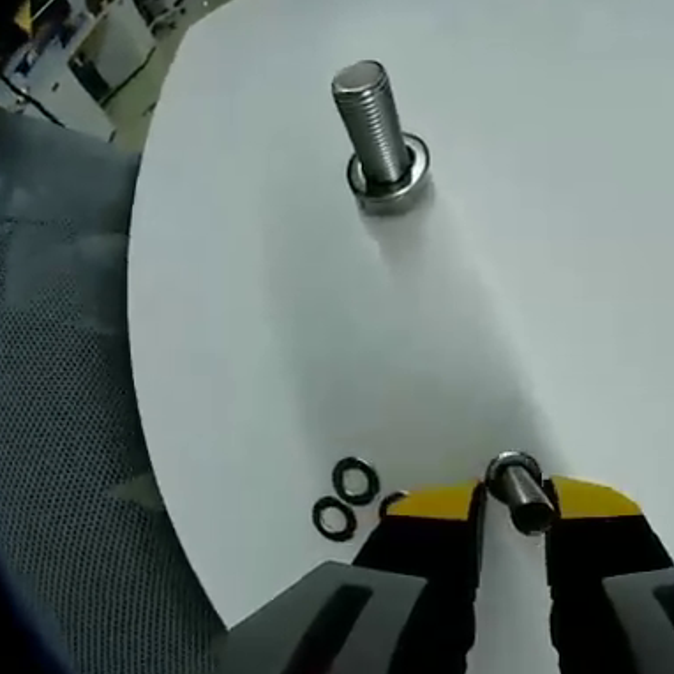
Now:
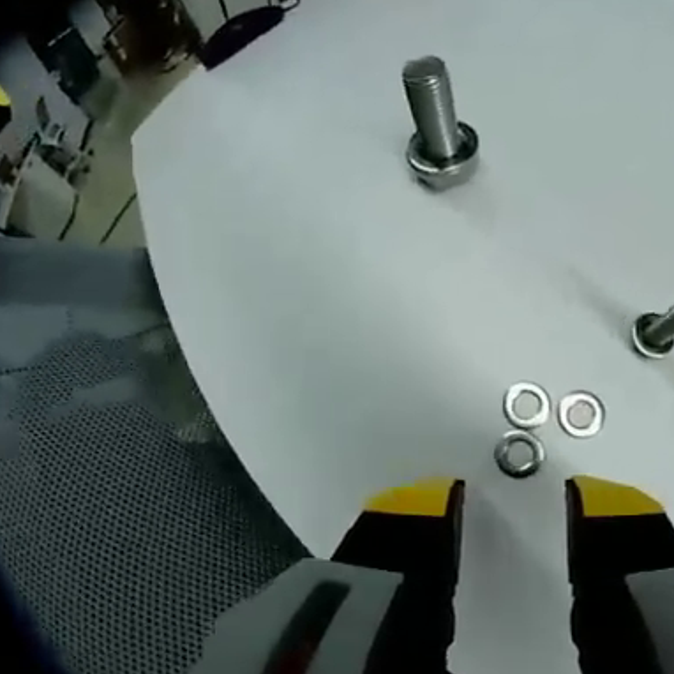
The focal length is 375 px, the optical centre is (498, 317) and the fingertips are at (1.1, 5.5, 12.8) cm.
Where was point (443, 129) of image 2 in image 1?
[383, 149]
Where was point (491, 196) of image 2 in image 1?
[429, 235]
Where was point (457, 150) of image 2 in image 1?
[400, 175]
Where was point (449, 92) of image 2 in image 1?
[392, 110]
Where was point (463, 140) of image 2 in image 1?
[406, 164]
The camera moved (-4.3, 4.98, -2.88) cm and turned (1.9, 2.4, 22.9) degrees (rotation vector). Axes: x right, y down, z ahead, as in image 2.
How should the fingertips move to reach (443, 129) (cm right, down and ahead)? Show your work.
In image 1: (383, 149)
Lens distortion: too large to triangulate
Estimated depth ≈ 15.3 cm
Right of the camera ≈ -2.5 cm
Down from the camera ≈ -8.5 cm
From the fingertips = (right, down, depth) − fingertips = (-2.5, -8.5, 15.3) − (1.1, 5.5, 12.8) = (-3.6, -14.0, 2.5) cm
Between the fingers? no
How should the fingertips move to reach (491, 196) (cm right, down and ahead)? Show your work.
In image 1: (429, 235)
Lens distortion: small
Corrected for the turn = (429, 235) rotated by (-1.9, -2.4, -22.9) degrees = (389, 283)
Shift in x = 389 − 491 = -102 px
Pixels from centre = 389 − 498 = -109 px
Depth = (focal length × move right − pixels from centre × move ahead) / shift = (375 × (-4.3) − (-109) × (-2.88)) / (-102) = (-1612.5 − 313.92) / (-102) = -1926.42 / (-102) = 18.9 cm
Right of the camera ≈ -0.4 cm
Down from the camera ≈ -6.3 cm
From the fingertips = (right, down, depth) − fingertips = (-0.4, -6.3, 18.9) − (1.1, 5.5, 12.8) = (-1.5, -11.8, 6.1) cm
Between the fingers? no
